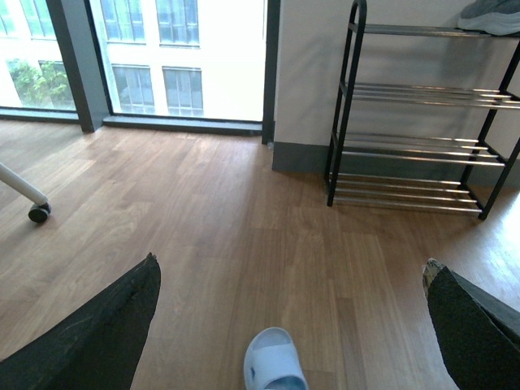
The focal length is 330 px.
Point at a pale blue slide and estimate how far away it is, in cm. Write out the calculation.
Pixel: (271, 348)
Endpoints: (244, 358), (297, 358)
Size in pixels = 297 - 244 = 53 px
Actual size: about 9.5 cm
Distance from the camera = focal length * actual size / size in pixels = 330 * 9.5 / 53 = 59.2 cm
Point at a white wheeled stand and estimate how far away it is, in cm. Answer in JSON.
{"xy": [41, 211], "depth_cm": 94.8}
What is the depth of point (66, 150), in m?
1.391
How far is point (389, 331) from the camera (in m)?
0.656
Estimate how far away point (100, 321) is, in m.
0.071
